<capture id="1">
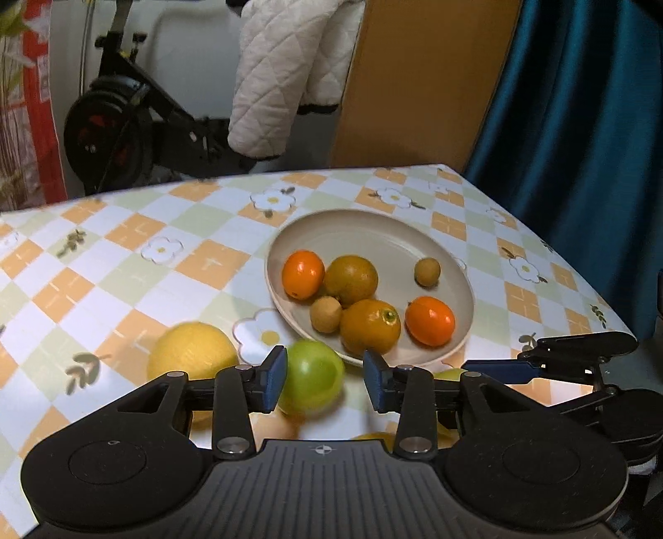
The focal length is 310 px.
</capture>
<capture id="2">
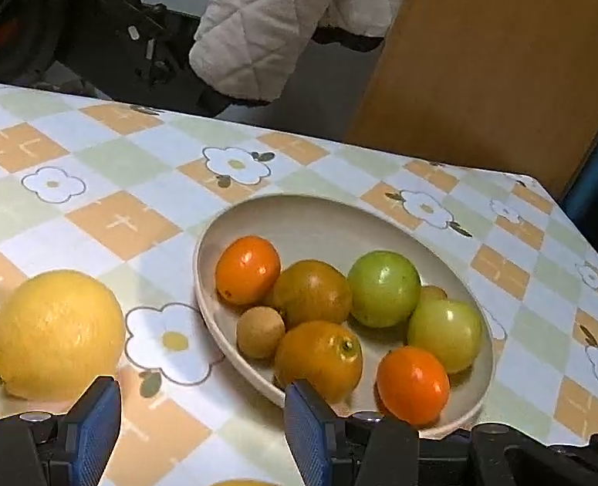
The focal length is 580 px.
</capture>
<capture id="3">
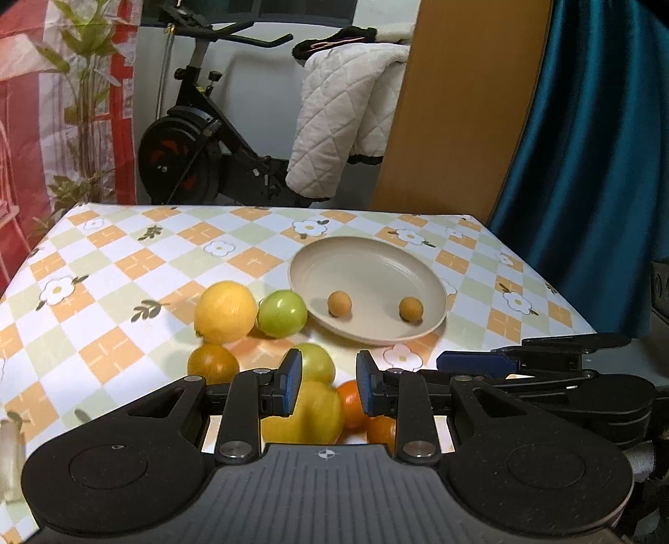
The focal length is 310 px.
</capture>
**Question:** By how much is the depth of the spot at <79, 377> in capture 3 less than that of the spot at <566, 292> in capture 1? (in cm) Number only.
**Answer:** 14.6

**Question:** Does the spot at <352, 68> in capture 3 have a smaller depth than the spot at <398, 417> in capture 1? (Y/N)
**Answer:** N

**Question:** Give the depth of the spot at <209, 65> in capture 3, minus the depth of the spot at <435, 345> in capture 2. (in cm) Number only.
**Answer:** 81.4

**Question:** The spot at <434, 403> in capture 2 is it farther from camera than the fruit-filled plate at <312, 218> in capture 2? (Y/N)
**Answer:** N

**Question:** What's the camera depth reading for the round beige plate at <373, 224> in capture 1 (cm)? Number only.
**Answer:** 34.3

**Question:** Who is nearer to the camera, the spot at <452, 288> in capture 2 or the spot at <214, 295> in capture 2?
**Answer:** spot at <214, 295> in capture 2

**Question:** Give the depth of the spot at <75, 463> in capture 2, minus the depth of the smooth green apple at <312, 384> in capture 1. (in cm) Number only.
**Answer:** -5.7

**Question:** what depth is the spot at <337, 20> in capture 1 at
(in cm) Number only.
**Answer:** 57.2

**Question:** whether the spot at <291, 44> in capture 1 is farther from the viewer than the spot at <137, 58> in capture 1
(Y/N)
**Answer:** N

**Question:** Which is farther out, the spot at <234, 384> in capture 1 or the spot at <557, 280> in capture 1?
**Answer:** spot at <557, 280> in capture 1

